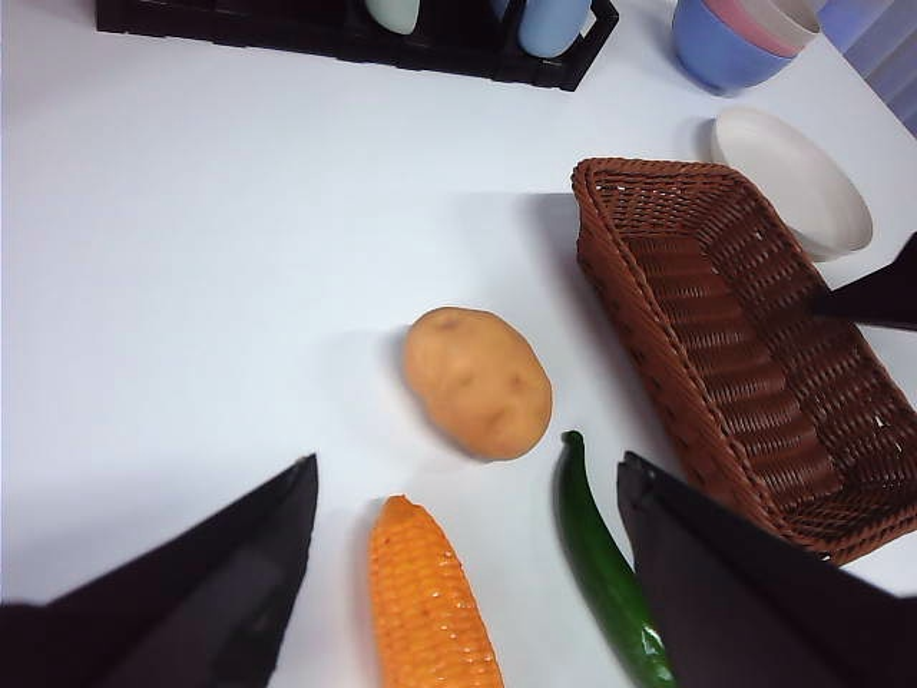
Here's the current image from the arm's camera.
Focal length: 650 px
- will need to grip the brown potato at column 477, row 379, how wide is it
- about 0.06 m
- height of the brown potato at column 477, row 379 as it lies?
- about 0.06 m
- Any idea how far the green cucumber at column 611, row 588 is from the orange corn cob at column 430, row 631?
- about 0.11 m
